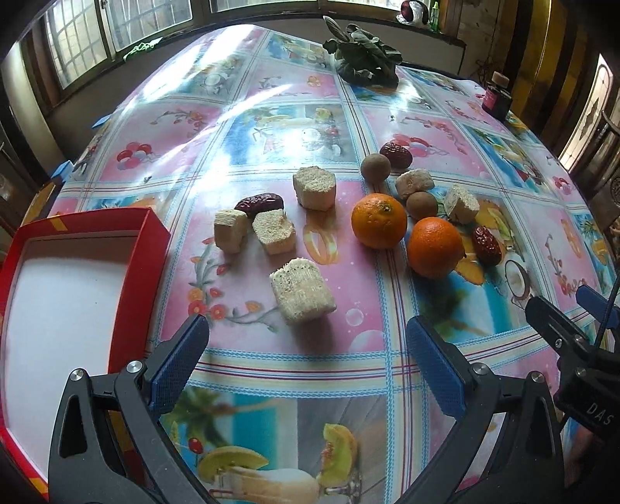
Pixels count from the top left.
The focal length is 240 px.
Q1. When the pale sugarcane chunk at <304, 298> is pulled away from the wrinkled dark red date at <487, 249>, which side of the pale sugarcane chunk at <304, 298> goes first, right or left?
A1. left

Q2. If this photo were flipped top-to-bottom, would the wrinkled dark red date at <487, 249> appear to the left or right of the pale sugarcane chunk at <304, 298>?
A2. right

